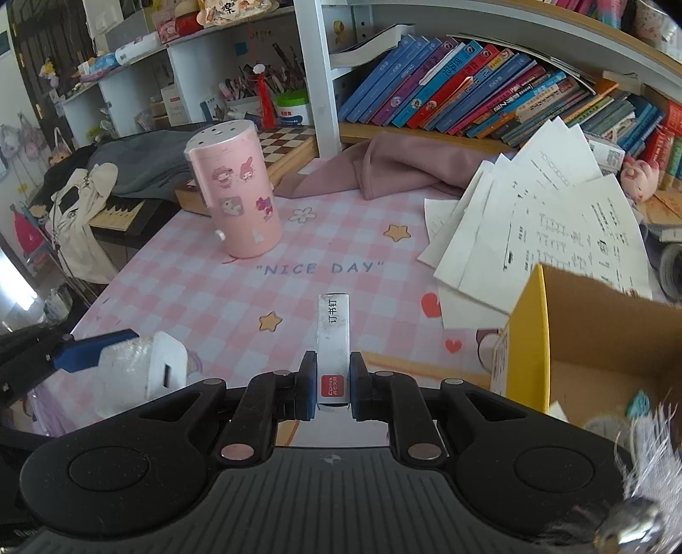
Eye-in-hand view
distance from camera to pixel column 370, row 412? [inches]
Roughly 3.7 inches.
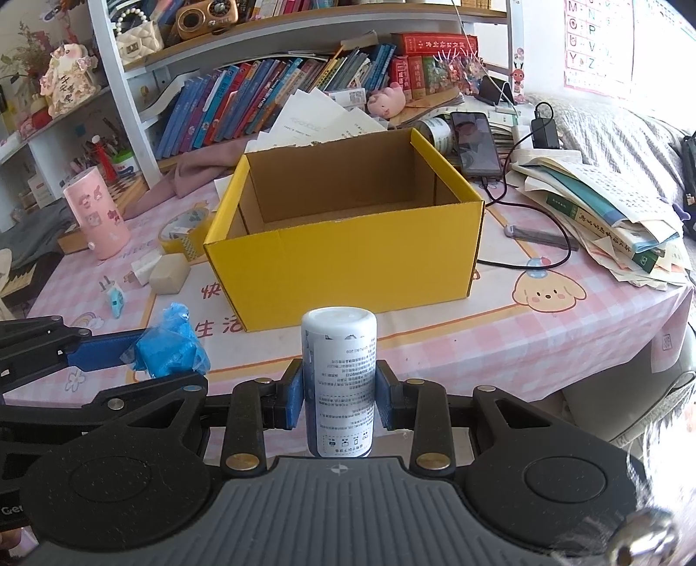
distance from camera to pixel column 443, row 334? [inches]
Roughly 12.1 inches.
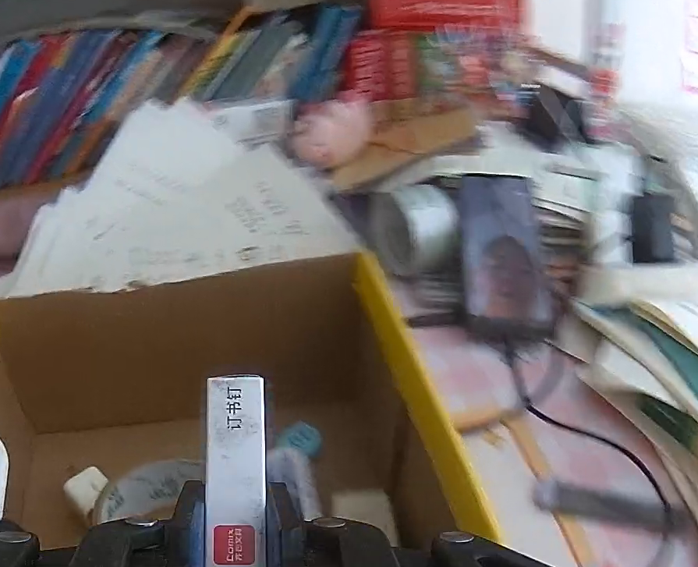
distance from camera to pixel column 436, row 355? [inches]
Roughly 18.1 inches.
